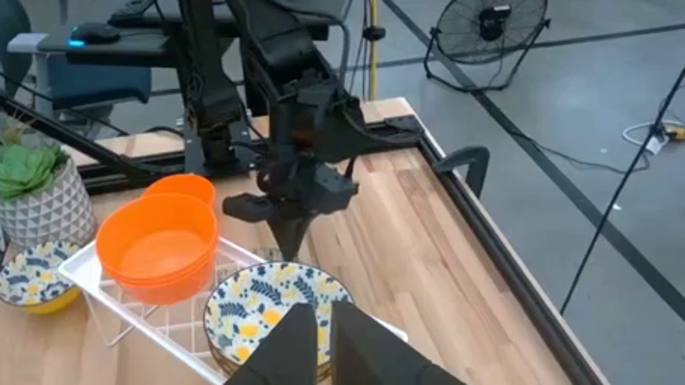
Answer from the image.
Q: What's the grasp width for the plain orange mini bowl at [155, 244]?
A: 0.116 m
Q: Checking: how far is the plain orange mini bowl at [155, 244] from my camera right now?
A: 0.524 m
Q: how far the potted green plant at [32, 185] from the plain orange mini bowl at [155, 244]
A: 0.270 m
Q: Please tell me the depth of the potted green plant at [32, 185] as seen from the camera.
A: 0.675 m
